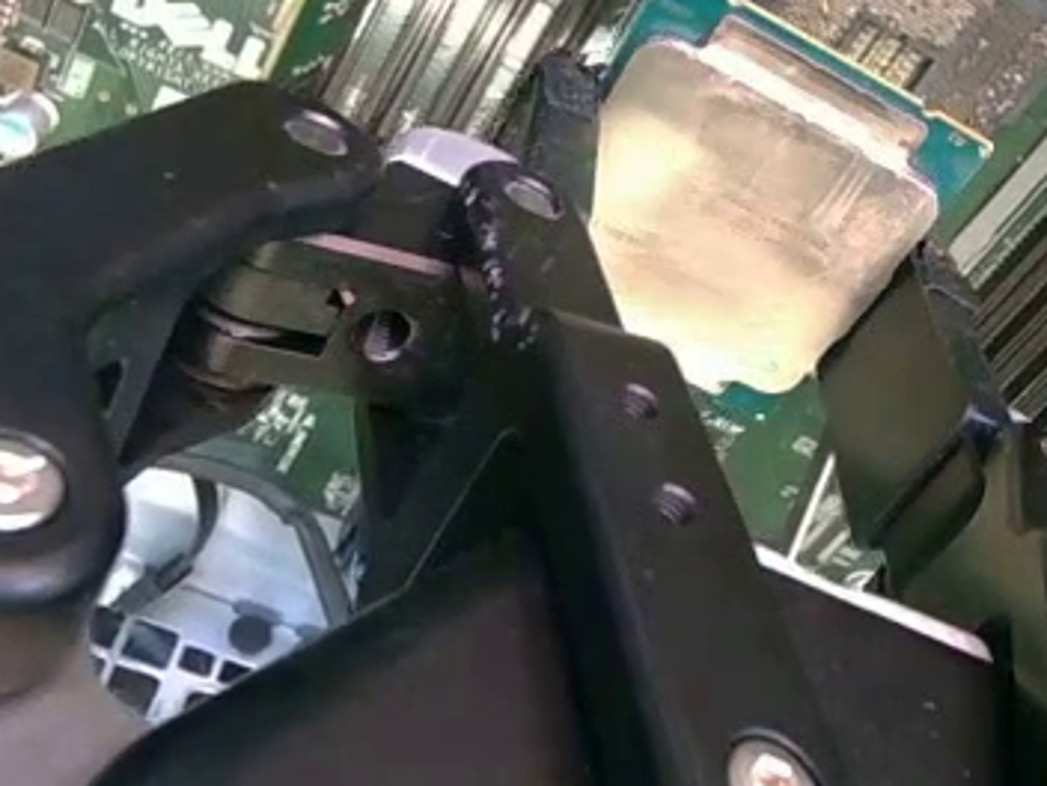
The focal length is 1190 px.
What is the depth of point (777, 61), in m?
0.136
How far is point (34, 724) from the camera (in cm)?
6.0
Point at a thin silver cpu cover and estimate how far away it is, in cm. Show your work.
Pixel: (762, 200)
Edges: (602, 135), (876, 291)
Size in the image = √((876 − 602)² + (291 − 135)²) = 315 px
True size ≈ 4.0 cm
Distance = focal length × true size ÷ size in the image = 1190 × 4.0 ÷ 315 = 15.1 cm
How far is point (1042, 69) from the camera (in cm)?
19.4
